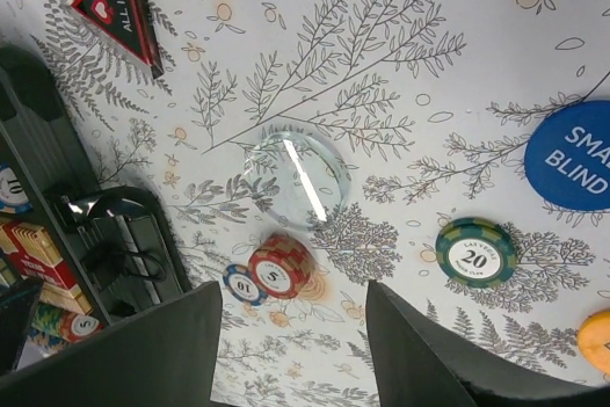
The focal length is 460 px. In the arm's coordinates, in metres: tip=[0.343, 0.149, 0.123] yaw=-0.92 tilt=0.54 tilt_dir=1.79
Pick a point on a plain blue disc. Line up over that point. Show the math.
Plain blue disc: at (595, 155)
Where the gripper would land: (398, 151)
Error right in the picture: about 0.082 m
Error up in the picture: about 0.020 m
Picture right, in the arm's axes = (cos(yaw), sin(yaw)) = (cos(-0.92), sin(-0.92)) = (0.606, -0.796)
Picture up, in the arm's axes = (-sin(yaw), cos(yaw)) = (0.796, 0.606)
Move = error right * picture right + error up * picture up = 0.082 * (0.606, -0.796) + 0.020 * (0.796, 0.606) = (0.066, -0.053) m
New position = tip + move = (0.343, 0.149) + (0.066, -0.053) = (0.409, 0.096) m
Distance to move = sqrt(0.066^2 + (-0.053)^2) = 0.085 m
Lined up before the move (within 0.02 m)? 0.085 >= 0.02, so no
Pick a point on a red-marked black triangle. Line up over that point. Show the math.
Red-marked black triangle: at (113, 0)
Where the gripper would land: (398, 151)
Error right in the picture: about -0.163 m
Error up in the picture: about 0.057 m
Picture right, in the arm's axes = (cos(yaw), sin(yaw)) = (cos(-0.92), sin(-0.92)) = (0.606, -0.796)
Picture up, in the arm's axes = (-sin(yaw), cos(yaw)) = (0.796, 0.606)
Move = error right * picture right + error up * picture up = -0.163 * (0.606, -0.796) + 0.057 * (0.796, 0.606) = (-0.053, 0.164) m
New position = tip + move = (0.343, 0.149) + (-0.053, 0.164) = (0.290, 0.313) m
Distance to move = sqrt((-0.053)^2 + 0.164^2) = 0.172 m
Lined up before the move (within 0.02 m)? 0.172 >= 0.02, so no
